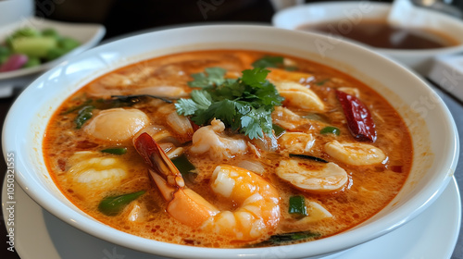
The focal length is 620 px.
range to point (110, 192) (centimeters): 32.7
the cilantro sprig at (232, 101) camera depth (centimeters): 35.8
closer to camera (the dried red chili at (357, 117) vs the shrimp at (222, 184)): shrimp
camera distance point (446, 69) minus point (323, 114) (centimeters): 14.1
